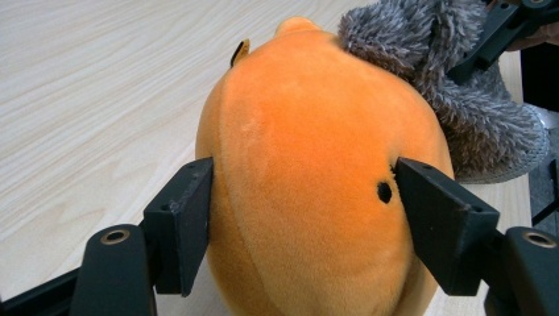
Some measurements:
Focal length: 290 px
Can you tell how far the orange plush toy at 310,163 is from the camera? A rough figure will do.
3 inches.
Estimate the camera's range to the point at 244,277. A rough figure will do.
3 inches.
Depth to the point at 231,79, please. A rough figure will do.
4 inches.
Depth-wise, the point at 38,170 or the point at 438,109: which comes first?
The point at 438,109.
